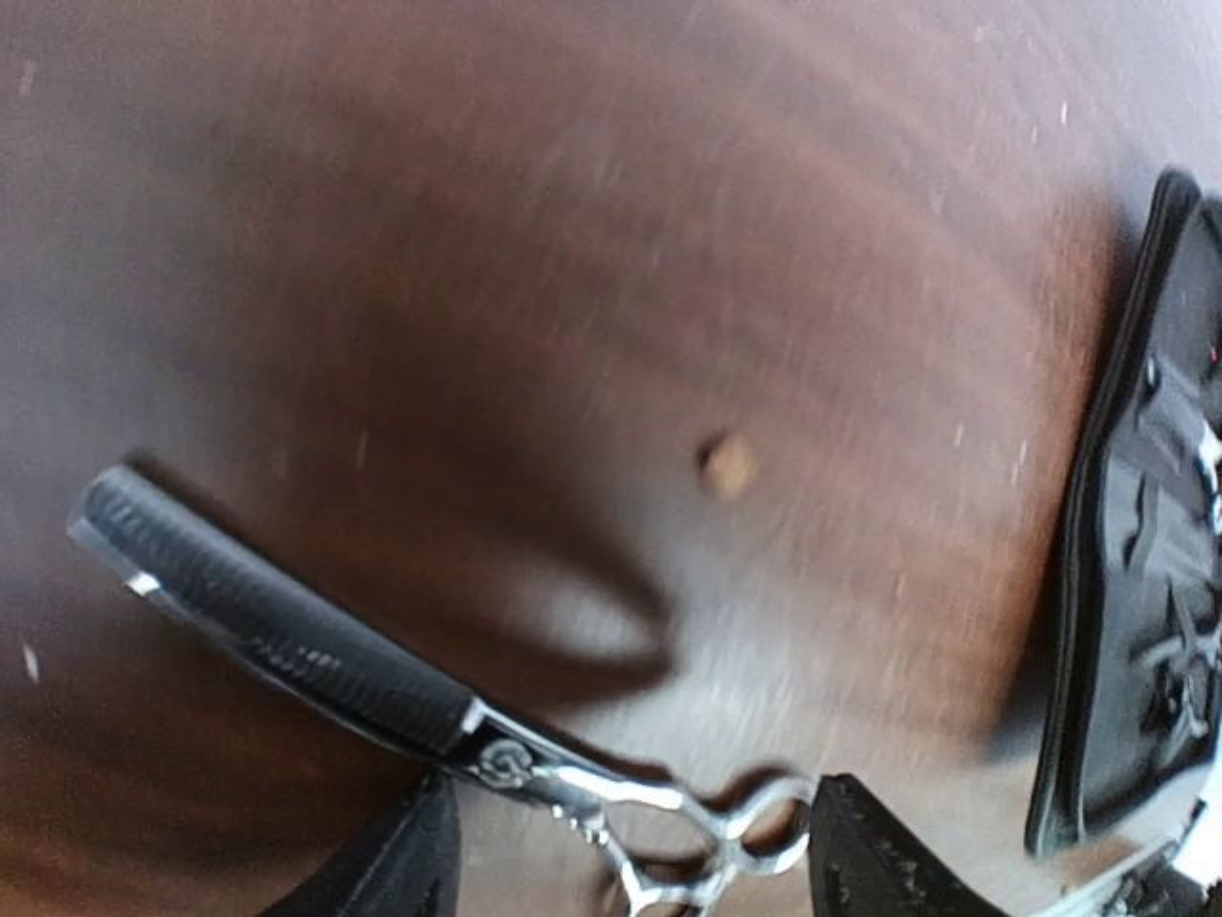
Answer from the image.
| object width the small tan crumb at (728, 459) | 0.010 meters |
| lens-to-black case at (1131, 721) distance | 0.161 meters |
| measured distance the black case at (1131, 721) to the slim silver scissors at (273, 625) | 0.242 meters |
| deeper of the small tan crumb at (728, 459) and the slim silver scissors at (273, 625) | The small tan crumb |
